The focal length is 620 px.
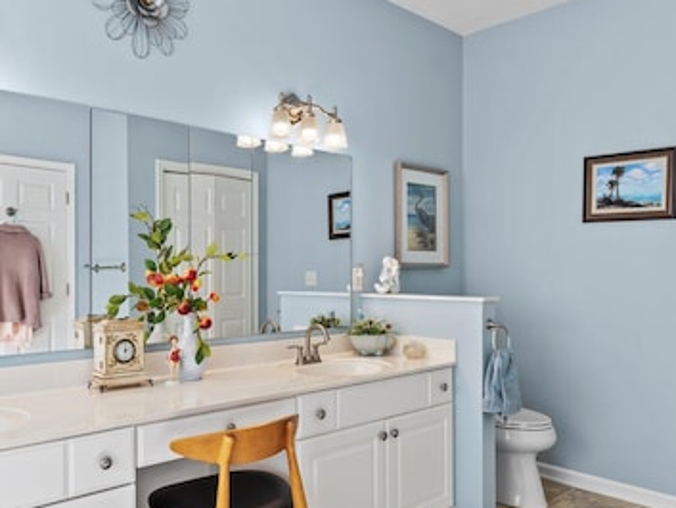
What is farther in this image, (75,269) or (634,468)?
(634,468)

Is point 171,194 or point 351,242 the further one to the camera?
point 351,242

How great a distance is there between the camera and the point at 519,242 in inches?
151

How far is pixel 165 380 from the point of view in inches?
88.8

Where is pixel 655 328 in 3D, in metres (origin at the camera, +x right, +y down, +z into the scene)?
(1.56, 0.38, 3.37)

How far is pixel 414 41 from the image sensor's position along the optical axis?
3723 mm

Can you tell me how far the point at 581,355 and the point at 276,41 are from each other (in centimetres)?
232

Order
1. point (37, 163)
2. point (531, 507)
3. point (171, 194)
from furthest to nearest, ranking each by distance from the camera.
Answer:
point (531, 507) → point (171, 194) → point (37, 163)

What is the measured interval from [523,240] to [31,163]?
110 inches

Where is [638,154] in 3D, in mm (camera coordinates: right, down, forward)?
(1486, -497, 3411)

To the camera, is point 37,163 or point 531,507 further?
point 531,507

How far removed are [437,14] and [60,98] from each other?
2.42 metres

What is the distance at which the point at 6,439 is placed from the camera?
143 cm

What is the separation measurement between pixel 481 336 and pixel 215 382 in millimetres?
1237

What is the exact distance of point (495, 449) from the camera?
311cm

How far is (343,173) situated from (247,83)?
2.39 ft

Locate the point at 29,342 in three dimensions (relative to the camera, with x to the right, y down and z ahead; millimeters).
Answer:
(-1053, 301, 1978)

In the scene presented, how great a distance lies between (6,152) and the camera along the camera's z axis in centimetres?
194

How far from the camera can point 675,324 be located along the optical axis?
10.9 feet

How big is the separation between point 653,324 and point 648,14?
1558mm

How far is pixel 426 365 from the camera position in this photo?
2842 millimetres

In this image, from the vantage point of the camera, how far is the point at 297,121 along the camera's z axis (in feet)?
9.64

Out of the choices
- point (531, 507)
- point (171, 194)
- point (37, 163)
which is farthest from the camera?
point (531, 507)
